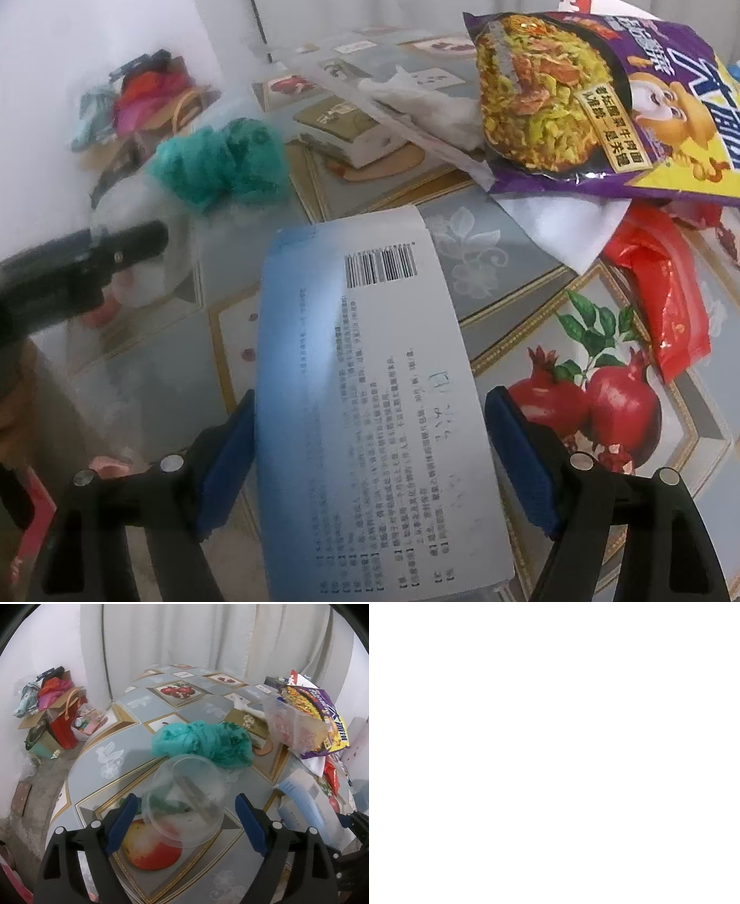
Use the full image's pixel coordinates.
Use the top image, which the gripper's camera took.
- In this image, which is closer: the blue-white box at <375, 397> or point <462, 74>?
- The blue-white box at <375, 397>
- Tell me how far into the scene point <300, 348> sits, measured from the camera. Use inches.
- 4.5 inches
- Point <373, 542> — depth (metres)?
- 0.073 metres
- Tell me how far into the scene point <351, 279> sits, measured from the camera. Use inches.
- 5.0 inches
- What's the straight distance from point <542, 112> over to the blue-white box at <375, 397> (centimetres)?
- 19.5 centimetres
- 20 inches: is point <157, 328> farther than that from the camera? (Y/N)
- N
